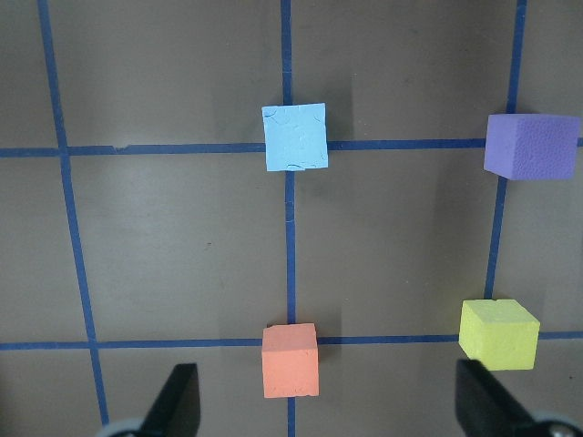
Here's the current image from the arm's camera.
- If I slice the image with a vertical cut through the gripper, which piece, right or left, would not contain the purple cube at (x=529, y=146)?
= left
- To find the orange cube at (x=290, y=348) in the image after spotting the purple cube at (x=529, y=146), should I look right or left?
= left
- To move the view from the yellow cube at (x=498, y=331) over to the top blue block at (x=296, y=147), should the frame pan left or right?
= left
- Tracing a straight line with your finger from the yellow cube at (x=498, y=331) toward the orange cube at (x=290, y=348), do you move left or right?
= left
